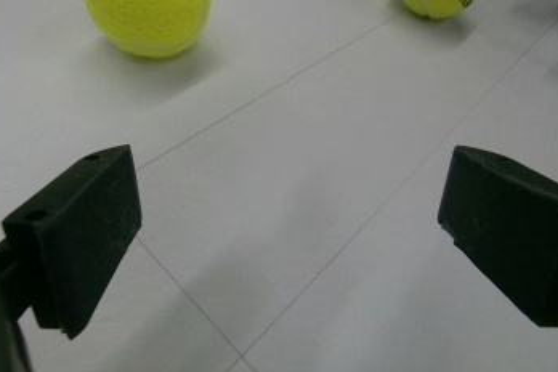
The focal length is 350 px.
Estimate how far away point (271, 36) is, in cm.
23.5
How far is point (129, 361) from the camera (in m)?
0.119
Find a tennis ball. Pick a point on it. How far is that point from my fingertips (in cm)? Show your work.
Where the fingertips would meet: at (283, 177), depth ≈ 10.8 cm
Tennis ball: at (153, 28), depth ≈ 17.1 cm
Ahead = object depth - fingertip depth = 17.1 - 10.8 = 6.3 cm
Right of the fingertips ≈ -6.1 cm
Down from the fingertips ≈ -7.7 cm
Straight-line distance = √(ahead² + right² + down²) = √(6.3² + (-6.1)² + (-7.7)²) = 11.7 cm
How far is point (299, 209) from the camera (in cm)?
16.3
